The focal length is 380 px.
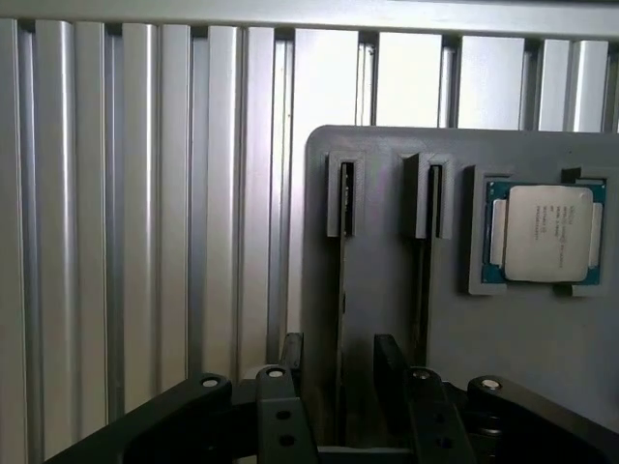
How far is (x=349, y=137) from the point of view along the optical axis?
17.5 cm

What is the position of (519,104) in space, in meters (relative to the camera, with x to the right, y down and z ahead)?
(0.102, -0.064, 0.182)

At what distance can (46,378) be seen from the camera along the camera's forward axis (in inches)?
7.35

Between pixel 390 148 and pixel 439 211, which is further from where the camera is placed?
pixel 390 148

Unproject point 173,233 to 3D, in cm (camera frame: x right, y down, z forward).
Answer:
(-6.6, -0.1, 18.4)

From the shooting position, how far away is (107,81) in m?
0.181

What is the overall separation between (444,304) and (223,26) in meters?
0.167

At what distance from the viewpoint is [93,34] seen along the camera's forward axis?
0.581 ft

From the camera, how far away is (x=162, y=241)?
0.185 meters

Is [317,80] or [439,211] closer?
[439,211]

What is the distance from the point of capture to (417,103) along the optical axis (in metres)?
0.181

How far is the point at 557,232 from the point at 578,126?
0.060 meters

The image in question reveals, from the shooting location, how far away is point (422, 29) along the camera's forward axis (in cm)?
17.9

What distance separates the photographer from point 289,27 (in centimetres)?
17.9

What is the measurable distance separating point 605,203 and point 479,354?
88 millimetres

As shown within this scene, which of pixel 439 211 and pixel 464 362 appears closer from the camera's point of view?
pixel 439 211

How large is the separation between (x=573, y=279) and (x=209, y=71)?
19.2cm

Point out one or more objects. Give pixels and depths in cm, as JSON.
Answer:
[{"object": "grey holder tray", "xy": [387, 156], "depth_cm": 17.5}]
